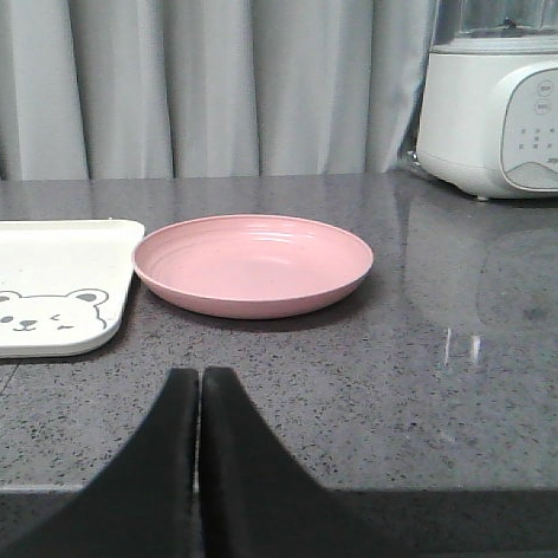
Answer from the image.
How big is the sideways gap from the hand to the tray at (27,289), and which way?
138 mm left
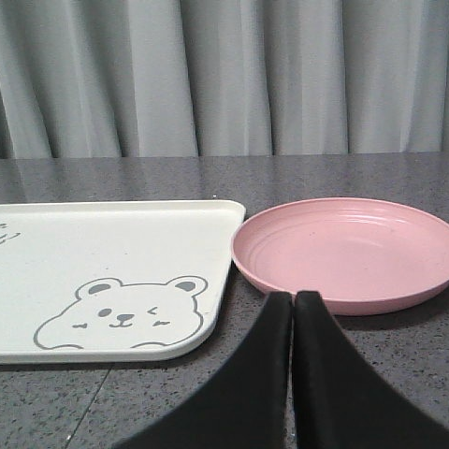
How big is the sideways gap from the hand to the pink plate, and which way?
76 mm right
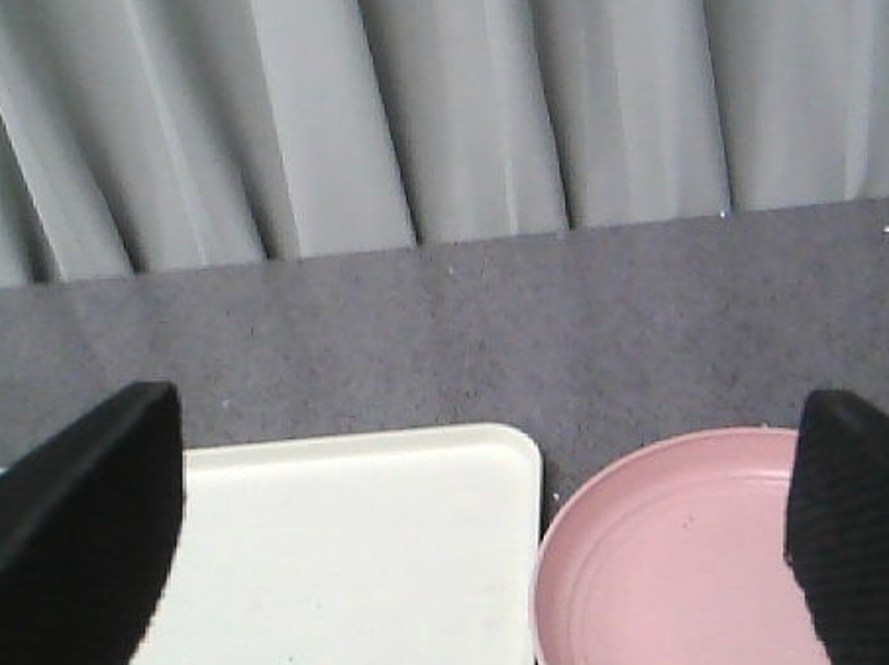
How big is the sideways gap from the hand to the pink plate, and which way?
78 mm right
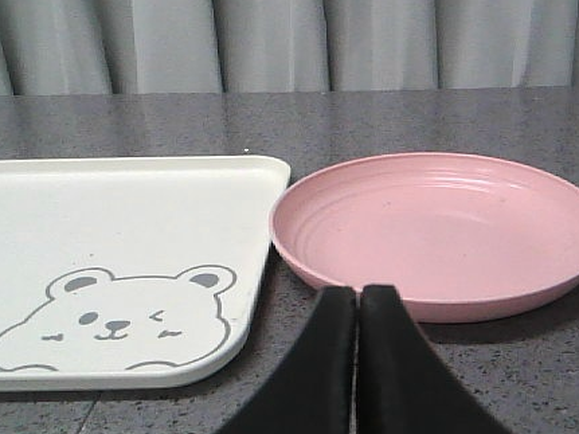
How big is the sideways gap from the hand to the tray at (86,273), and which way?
154 mm left
